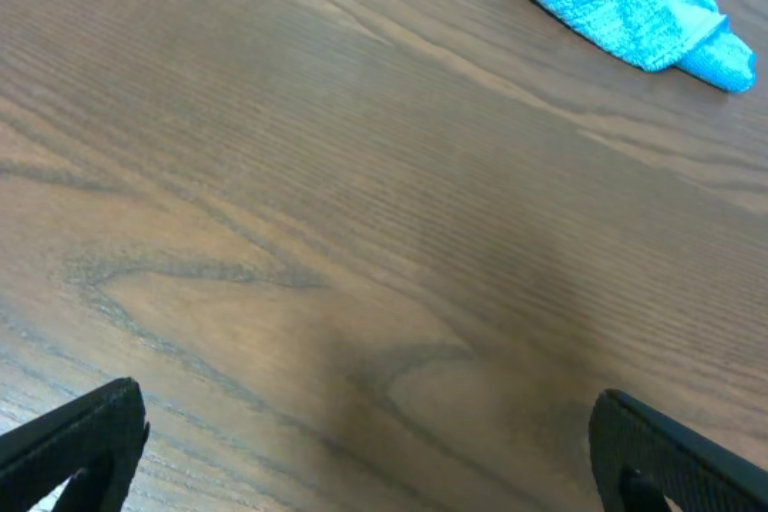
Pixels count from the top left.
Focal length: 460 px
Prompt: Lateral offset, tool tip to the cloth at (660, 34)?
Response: Should be 221mm right.

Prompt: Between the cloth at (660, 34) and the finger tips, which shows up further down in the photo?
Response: The finger tips are further down in the photo.

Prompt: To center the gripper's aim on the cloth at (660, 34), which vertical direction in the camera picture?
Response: Shift up.

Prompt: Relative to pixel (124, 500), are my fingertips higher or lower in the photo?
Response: The fingertips are higher in the photo.

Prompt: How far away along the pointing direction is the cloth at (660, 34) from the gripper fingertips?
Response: Approx. 312mm.

